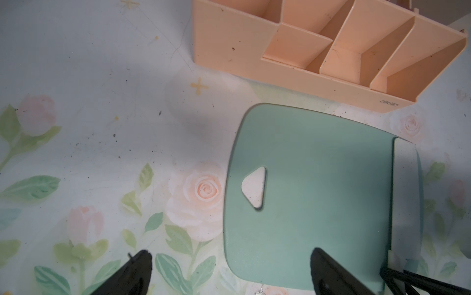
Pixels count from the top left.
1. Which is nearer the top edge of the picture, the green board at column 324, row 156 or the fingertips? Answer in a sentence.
The green board at column 324, row 156 is nearer the top of the picture than the fingertips.
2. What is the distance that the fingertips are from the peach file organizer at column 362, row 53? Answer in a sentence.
The distance separating the peach file organizer from the fingertips is 31.1 cm.
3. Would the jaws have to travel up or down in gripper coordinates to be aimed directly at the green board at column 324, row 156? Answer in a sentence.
In the gripper's frame, pointing straight at the green board at column 324, row 156 requires the gripper to move down.
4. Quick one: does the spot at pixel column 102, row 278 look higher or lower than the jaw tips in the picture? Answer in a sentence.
The spot at pixel column 102, row 278 is lower in the picture.
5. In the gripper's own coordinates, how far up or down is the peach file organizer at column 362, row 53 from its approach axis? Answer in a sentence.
The TCP, moving up or down in the gripper's frame to center on the peach file organizer at column 362, row 53, needs to go 9.9 cm up.
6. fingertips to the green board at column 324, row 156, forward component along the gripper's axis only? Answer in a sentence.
Moving straight along its axis, the tool tip reaches the level of the green board after 16.5 cm.
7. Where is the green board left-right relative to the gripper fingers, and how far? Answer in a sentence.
Measured sideways from the fingers, the position of the green board is 14.5 cm right.
